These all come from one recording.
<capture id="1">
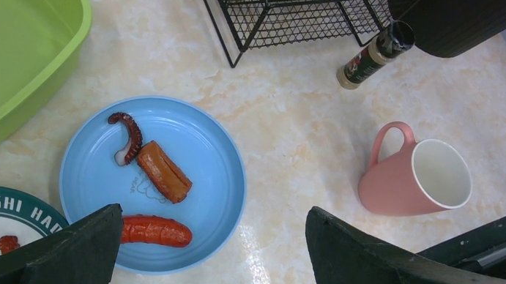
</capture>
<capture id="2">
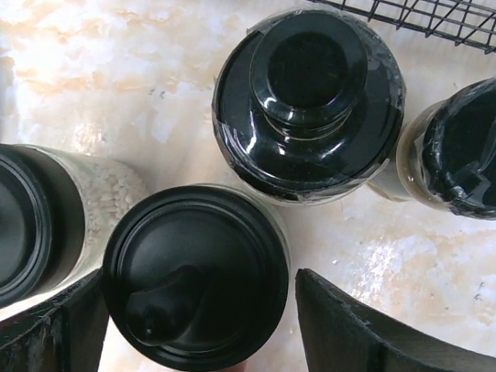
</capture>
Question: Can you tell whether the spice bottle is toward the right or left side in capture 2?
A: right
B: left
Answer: B: left

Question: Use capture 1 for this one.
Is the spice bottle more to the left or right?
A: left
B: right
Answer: B: right

